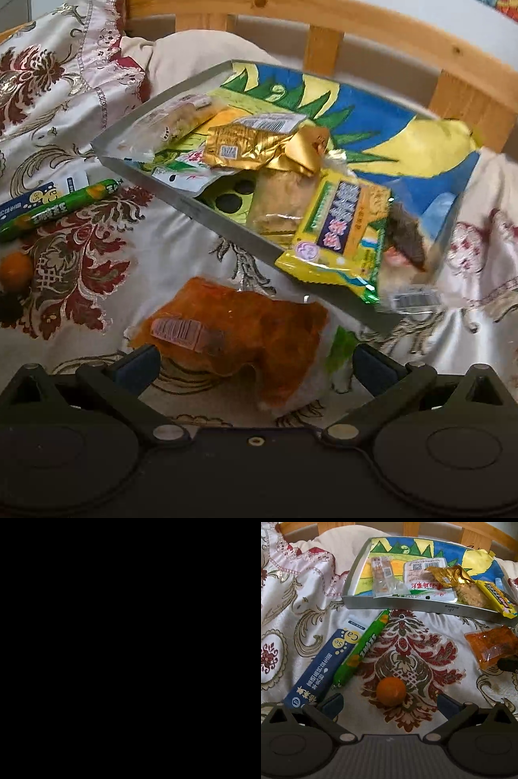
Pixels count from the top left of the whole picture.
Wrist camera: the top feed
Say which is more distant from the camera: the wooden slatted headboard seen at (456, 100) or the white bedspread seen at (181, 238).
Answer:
The wooden slatted headboard
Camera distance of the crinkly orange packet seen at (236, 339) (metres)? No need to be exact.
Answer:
Around 0.14 m
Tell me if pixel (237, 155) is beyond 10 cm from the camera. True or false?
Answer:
True
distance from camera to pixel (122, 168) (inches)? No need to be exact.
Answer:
Around 10 in
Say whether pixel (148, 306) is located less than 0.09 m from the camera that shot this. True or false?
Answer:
False
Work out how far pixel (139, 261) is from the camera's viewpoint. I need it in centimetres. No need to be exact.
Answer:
Around 20 cm
